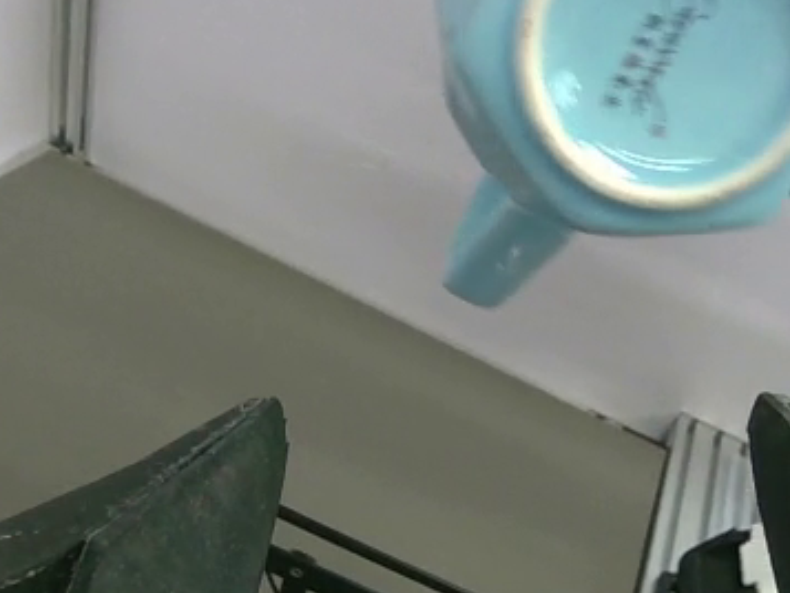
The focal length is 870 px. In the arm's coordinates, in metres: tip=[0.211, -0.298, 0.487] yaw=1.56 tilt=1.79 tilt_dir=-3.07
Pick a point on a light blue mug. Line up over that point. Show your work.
Light blue mug: at (667, 34)
Where the gripper would land: below the picture
Offset right in the picture ≈ 0.002 m
Offset up in the picture ≈ 0.015 m
Picture right, in the arm's axes = (cos(yaw), sin(yaw)) = (cos(1.56), sin(1.56)) = (0.011, 1.000)
Picture up, in the arm's axes = (-sin(yaw), cos(yaw)) = (-1.000, 0.011)
Move = offset right × picture right + offset up × picture up = 0.002 × (0.011, 1.000) + 0.015 × (-1.000, 0.011) = (-0.015, 0.002) m
Target = tip + move = (0.211, -0.298) + (-0.015, 0.002) = (0.196, -0.296) m
Length of the move = √((-0.015)² + 0.002²) = 0.015 m
Lined up to begin with (within 0.02 m)? 0.015 < 0.02, so yes
